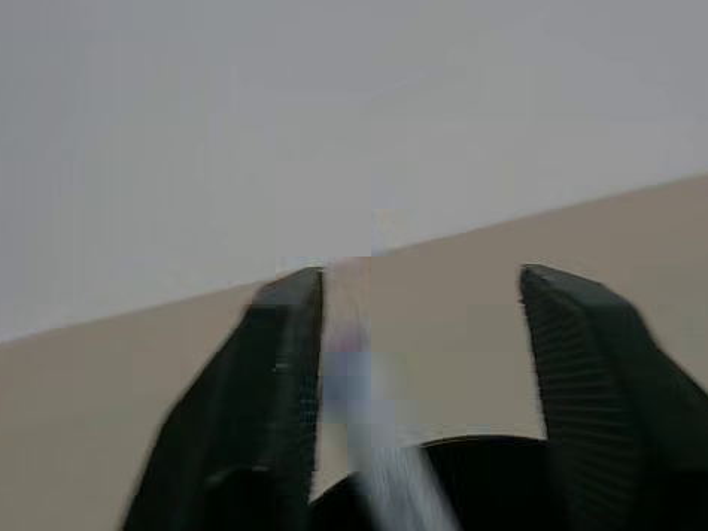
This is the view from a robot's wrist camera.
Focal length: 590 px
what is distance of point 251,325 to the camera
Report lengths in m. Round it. Somewhere near 0.08 meters.
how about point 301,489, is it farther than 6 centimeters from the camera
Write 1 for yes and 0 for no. 1
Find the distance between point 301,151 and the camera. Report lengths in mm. I'd say 617 millimeters.
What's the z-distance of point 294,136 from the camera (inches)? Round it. Somewhere near 24 inches.
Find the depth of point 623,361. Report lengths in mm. Close to 68 millimeters.
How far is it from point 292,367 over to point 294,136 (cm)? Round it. It comes to 56 centimeters.
